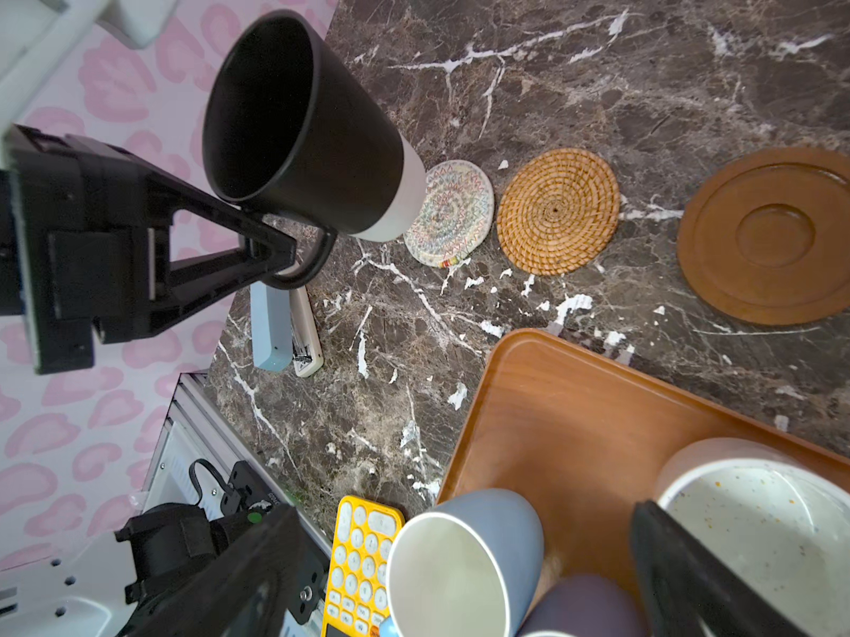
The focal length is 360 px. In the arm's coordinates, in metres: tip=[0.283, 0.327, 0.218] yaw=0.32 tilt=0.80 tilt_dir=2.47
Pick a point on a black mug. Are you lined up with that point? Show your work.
Black mug: at (308, 127)
Where the gripper would land, going straight down: (596, 438)
Error right in the picture ≈ -0.076 m
Error up in the picture ≈ 0.136 m
Picture right, in the arm's axes = (cos(yaw), sin(yaw)) = (cos(0.32), sin(0.32)) = (0.949, 0.315)
Picture up, in the arm's axes = (-sin(yaw), cos(yaw)) = (-0.315, 0.949)
Move = error right · picture right + error up · picture up = -0.076 · (0.949, 0.315) + 0.136 · (-0.315, 0.949) = (-0.115, 0.105) m
New position = tip + move = (0.283, 0.327) + (-0.115, 0.105) = (0.168, 0.432) m
Distance to move = √((-0.115)² + 0.105²) = 0.156 m
Lined up (within 0.02 m)? 0.156 ≥ 0.02, so no
